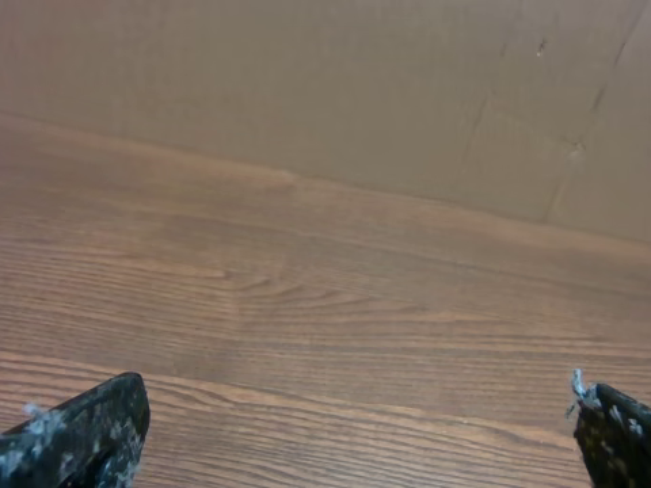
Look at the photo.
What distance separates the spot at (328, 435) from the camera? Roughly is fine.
11 inches
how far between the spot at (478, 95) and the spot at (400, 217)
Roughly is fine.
7 inches
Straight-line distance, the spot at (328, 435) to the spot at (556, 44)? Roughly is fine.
20 inches
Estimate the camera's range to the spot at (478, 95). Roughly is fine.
22 inches
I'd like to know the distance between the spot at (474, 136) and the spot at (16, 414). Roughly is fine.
21 inches
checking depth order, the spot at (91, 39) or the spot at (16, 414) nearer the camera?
the spot at (16, 414)
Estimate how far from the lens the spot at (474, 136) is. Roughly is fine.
23 inches
